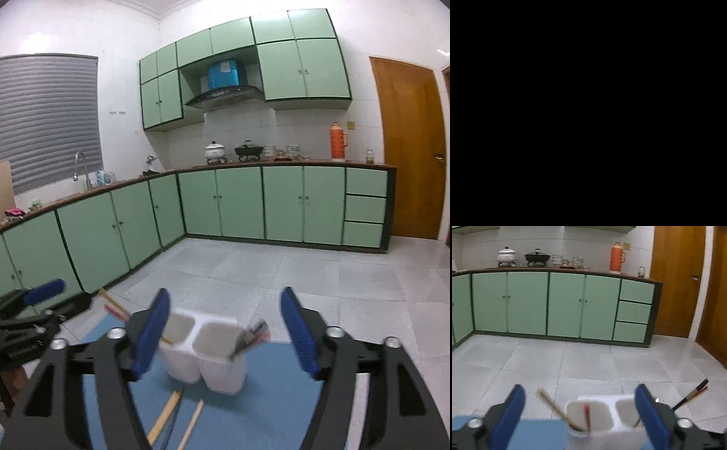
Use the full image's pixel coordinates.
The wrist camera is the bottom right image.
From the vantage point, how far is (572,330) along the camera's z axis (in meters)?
2.02

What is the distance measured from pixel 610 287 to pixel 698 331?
1.73 meters

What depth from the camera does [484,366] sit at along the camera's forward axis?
1389mm

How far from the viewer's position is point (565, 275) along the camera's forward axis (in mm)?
1779

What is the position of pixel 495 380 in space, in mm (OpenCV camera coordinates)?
(-728, 326, 1250)

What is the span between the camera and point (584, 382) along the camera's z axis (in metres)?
1.39

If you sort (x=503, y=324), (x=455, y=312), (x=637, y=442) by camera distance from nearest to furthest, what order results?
(x=637, y=442) → (x=455, y=312) → (x=503, y=324)

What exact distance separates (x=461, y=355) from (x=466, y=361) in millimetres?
145

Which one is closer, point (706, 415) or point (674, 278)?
point (706, 415)

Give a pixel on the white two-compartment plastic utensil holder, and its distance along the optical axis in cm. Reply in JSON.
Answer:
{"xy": [600, 444], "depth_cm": 24.5}

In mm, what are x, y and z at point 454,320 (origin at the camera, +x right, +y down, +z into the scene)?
(-1382, -187, 1489)

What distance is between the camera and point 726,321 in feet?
6.63

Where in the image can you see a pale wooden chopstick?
(554, 408)

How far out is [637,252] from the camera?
87.49 inches

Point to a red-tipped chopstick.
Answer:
(587,413)

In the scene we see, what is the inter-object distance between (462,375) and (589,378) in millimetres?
1064

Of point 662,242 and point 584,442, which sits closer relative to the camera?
point 584,442

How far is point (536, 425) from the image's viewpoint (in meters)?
0.36

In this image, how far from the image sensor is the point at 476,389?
1.11 meters

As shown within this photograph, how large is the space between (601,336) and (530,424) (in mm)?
1731
